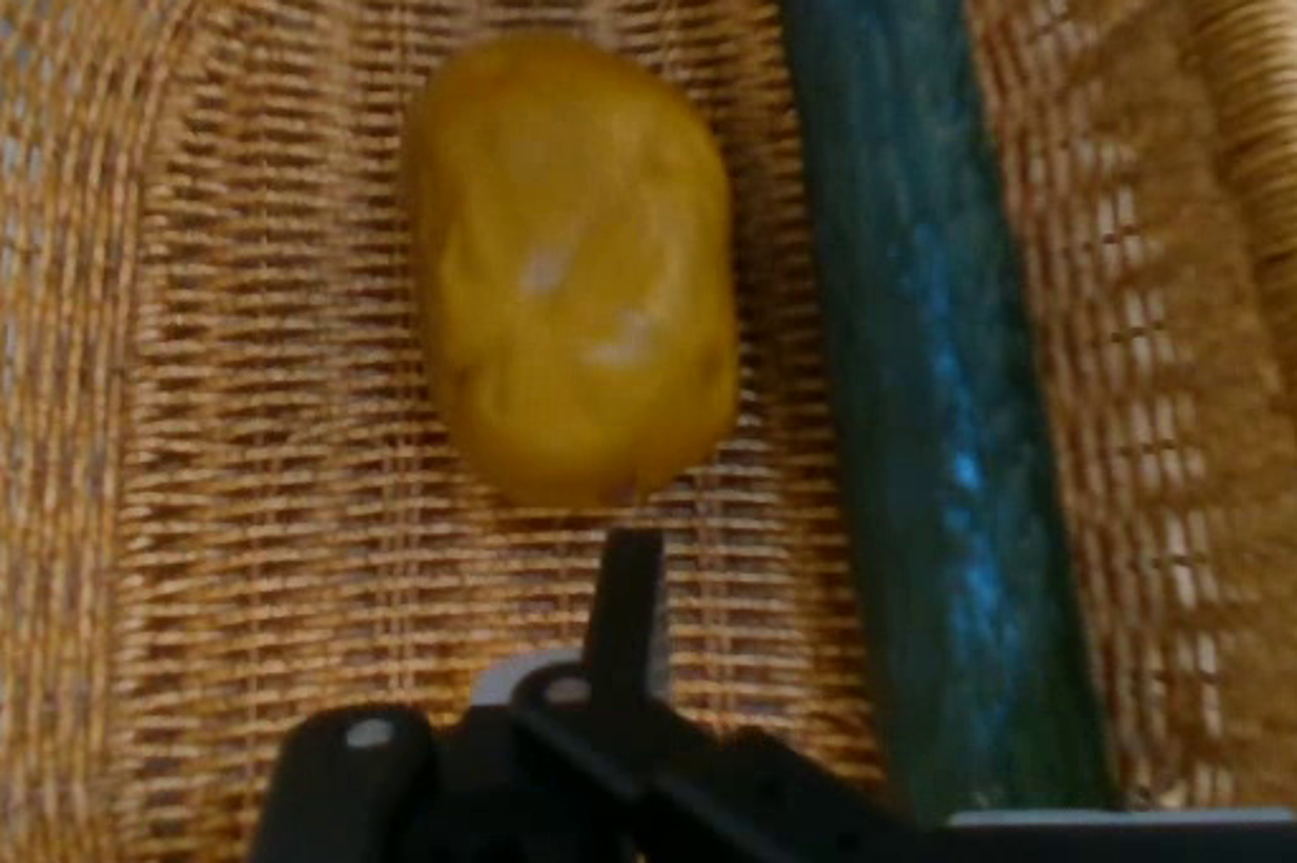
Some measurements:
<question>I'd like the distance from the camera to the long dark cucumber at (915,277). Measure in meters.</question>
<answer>0.270 meters.</answer>
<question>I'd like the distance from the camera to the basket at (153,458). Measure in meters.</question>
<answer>0.305 meters.</answer>
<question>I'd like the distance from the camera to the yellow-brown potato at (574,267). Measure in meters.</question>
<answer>0.267 meters.</answer>
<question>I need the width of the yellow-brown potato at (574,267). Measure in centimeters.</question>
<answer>5.6 centimeters.</answer>
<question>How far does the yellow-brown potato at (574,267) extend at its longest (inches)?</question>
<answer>3.6 inches.</answer>
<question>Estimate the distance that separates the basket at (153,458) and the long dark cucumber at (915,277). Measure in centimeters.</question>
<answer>15.4 centimeters.</answer>
